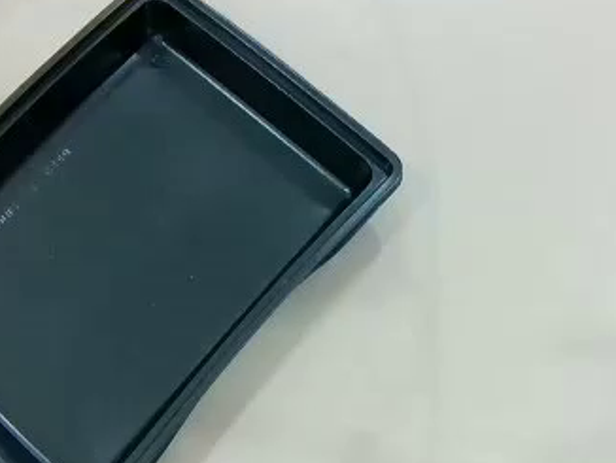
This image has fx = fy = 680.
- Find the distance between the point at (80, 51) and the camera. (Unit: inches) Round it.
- The depth is 10 inches.
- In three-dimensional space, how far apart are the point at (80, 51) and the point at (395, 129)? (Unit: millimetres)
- They're about 138 millimetres apart.
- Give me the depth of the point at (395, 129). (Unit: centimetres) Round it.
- That's 29 centimetres.
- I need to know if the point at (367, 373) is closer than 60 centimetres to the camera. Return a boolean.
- true
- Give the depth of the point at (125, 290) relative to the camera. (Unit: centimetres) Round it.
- Depth: 26 centimetres.
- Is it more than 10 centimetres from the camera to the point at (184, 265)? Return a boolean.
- true
